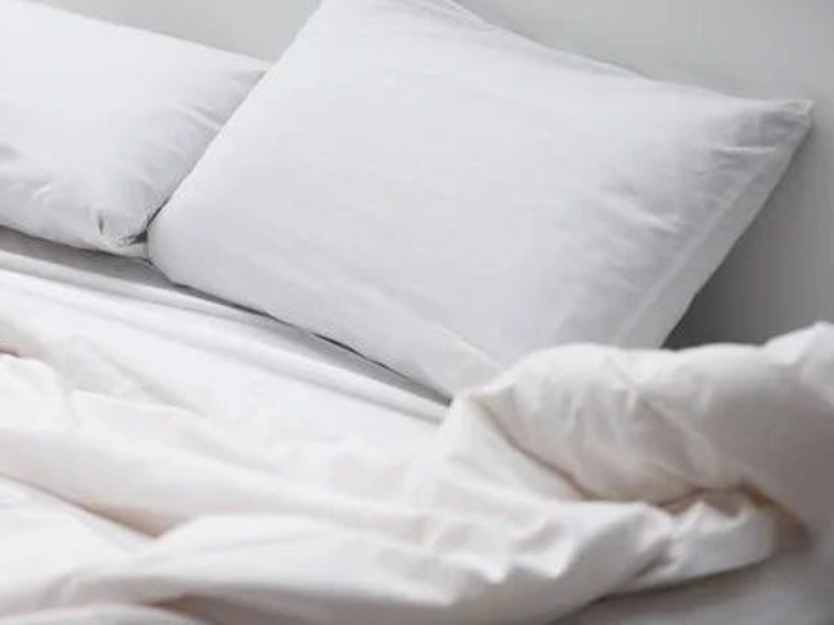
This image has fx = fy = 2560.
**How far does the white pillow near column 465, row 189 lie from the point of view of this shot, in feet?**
8.2

